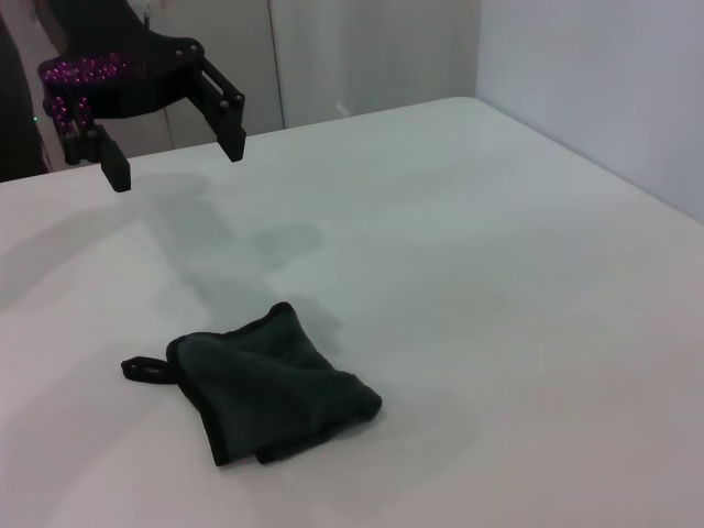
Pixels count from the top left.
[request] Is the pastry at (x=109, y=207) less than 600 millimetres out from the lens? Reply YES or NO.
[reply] not in the image
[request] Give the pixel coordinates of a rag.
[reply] (x=270, y=384)
